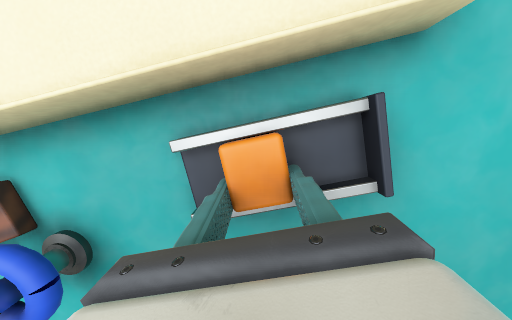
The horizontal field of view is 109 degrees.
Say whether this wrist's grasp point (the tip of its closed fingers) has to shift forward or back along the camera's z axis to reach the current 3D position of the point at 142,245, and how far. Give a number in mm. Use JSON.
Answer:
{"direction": "forward", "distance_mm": 38}

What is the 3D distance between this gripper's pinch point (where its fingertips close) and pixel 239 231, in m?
0.071

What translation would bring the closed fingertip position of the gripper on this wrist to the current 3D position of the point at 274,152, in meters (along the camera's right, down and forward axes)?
(0.010, -0.028, -0.035)

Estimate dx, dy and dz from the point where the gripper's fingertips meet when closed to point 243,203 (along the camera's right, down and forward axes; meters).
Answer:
(-0.016, 0.015, -0.026)

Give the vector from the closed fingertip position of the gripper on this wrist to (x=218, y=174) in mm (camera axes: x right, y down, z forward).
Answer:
(-44, -7, 8)

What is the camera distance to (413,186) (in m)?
0.193

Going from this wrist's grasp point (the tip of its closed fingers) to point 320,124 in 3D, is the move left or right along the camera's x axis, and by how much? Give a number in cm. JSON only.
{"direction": "right", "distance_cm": 5.8}

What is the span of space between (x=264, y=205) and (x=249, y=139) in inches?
2.29

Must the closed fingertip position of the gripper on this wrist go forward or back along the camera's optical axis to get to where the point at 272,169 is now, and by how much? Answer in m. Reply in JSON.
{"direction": "back", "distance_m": 0.032}

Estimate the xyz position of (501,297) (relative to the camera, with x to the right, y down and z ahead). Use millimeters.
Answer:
(283, 158, 211)

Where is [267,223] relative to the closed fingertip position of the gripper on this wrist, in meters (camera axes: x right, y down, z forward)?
(0.008, 0.050, 0.025)

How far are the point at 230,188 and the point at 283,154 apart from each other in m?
0.053

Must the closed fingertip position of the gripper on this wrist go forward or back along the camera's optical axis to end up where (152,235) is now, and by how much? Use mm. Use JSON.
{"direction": "forward", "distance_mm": 35}

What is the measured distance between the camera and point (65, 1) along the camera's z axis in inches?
6.80

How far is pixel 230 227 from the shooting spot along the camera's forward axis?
0.696 feet

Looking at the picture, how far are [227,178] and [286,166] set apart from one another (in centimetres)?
5.1

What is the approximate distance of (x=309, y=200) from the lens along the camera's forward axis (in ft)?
0.354

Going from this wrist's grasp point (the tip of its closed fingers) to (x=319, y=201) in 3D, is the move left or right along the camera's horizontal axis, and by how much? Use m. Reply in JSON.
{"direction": "right", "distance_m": 0.031}

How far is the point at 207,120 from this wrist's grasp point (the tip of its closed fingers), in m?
0.084

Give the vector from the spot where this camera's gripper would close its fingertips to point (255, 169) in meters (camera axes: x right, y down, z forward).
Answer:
(-0.005, -0.014, -0.032)
